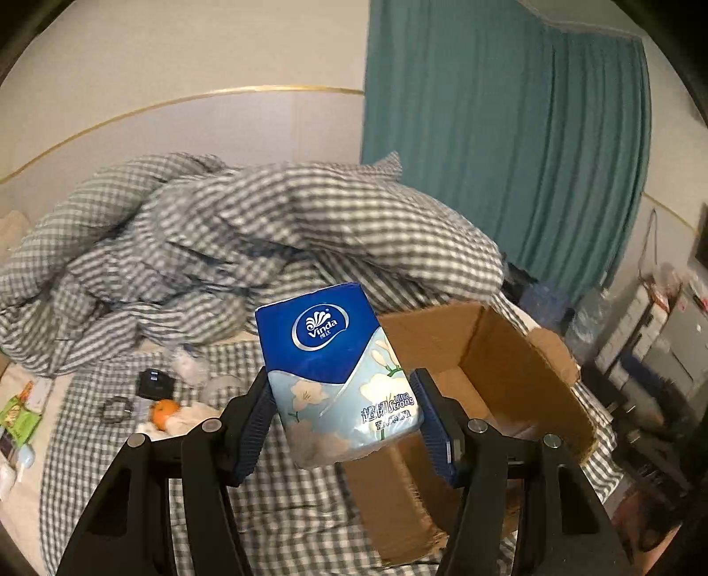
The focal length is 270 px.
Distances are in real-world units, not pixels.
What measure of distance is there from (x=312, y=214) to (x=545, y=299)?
66.79 inches

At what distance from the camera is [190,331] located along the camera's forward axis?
1.567 feet

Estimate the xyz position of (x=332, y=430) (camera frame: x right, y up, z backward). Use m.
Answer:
(-0.004, -0.043, -0.087)

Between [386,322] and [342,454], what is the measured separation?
282mm

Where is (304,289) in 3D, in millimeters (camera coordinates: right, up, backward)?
(-73, 26, -503)

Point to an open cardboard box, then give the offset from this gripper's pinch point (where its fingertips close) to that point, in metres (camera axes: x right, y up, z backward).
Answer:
(487, 355), offset (0.235, -0.049, -0.268)

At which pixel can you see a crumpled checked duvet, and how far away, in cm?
(221, 248), 43.2 cm

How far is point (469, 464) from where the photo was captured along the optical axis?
0.062 m

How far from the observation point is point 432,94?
1.142 meters

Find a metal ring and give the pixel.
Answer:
[116,408]

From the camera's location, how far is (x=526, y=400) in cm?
31.5

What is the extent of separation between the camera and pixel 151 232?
409 mm

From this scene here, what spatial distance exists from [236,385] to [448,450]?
43.2 cm

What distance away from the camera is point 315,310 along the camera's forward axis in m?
0.116

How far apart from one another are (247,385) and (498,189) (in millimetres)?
2060

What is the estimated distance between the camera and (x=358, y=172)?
32.60 inches

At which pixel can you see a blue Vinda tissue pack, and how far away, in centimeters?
(328, 355), 10.3 centimeters

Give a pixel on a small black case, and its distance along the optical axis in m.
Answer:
(155,383), 0.375 m

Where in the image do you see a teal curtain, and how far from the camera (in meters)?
[509,155], 1.507 meters

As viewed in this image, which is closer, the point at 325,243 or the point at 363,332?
the point at 363,332

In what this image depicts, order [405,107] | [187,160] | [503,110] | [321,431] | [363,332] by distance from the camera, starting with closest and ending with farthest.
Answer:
1. [321,431]
2. [363,332]
3. [187,160]
4. [405,107]
5. [503,110]

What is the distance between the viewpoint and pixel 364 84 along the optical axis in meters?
1.016

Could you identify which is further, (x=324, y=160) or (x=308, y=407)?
(x=324, y=160)
